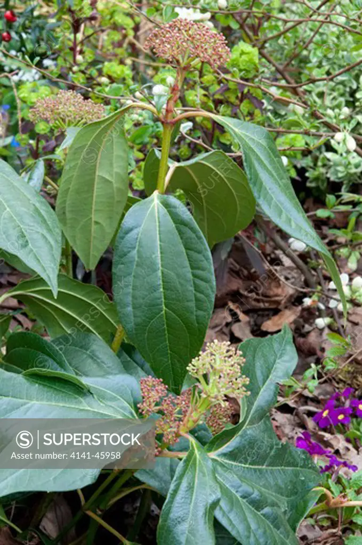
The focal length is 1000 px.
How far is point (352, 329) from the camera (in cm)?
101.7
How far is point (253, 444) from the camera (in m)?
0.652
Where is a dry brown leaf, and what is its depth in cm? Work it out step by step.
Pixel: (281, 319)
Endpoints: (262, 330), (300, 308)
Apparent span = √((300 - 262)² + (330 - 308)²) = 44 px
Physical span ≈ 4.6 cm
Distance from the camera = focal length · physical span / apparent span = 1000 · 4.6 / 44 = 104.5 cm
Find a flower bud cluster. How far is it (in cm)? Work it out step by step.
Pixel: (188, 43)
Endpoints: (149, 37), (230, 52)
Apparent span = √((230 - 149)² + (52 - 37)²) = 82 px
Physical span ≈ 5.2 cm
Distance from the camera = focal length · physical span / apparent span = 1000 · 5.2 / 82 = 63.4 cm
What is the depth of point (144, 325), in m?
0.636
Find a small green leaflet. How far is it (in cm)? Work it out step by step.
Pixel: (163, 285)
Endpoints: (155, 193), (175, 390)
Apparent span = √((175 - 155)² + (390 - 193)²) = 198 px
Physical span ≈ 12.7 cm
Distance from the camera = focal length · physical span / apparent span = 1000 · 12.7 / 198 = 64.1 cm
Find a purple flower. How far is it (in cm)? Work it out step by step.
Pixel: (332, 415)
Endpoints: (313, 418), (352, 412)
Apparent span = √((352 - 313)² + (418 - 412)²) = 39 px
Physical span ≈ 3.3 cm
Distance from the camera = focal length · physical span / apparent span = 1000 · 3.3 / 39 = 84.6 cm
